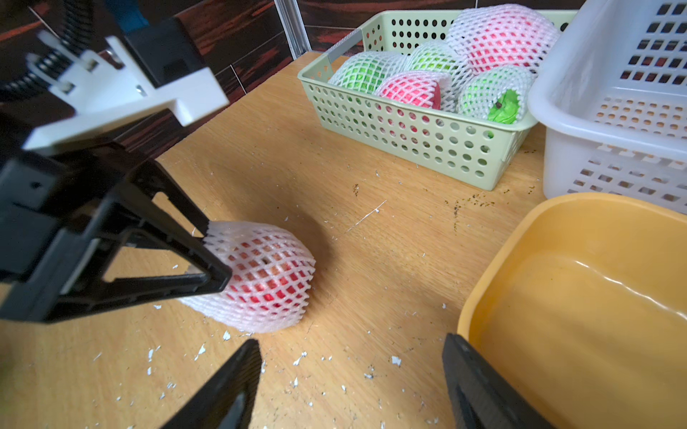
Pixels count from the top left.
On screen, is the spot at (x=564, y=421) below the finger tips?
Yes

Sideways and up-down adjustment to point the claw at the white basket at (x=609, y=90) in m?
0.308 right and 0.082 up

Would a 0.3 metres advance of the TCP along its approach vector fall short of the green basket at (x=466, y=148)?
No

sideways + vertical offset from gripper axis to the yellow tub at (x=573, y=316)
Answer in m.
0.164 right and 0.054 down

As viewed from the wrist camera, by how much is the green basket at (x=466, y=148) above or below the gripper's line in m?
0.036 up

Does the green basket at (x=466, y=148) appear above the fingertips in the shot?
Yes

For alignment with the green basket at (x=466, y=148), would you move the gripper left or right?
right

